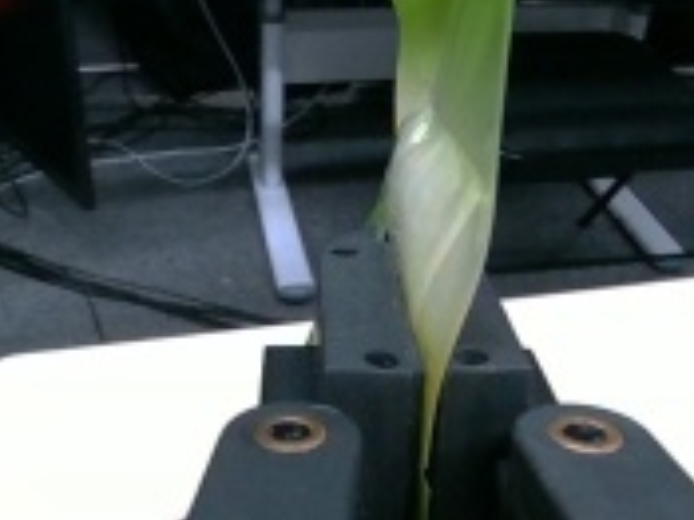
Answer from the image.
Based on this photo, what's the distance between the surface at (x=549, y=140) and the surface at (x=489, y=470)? 1159 millimeters
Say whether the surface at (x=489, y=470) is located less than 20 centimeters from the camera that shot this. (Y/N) Y
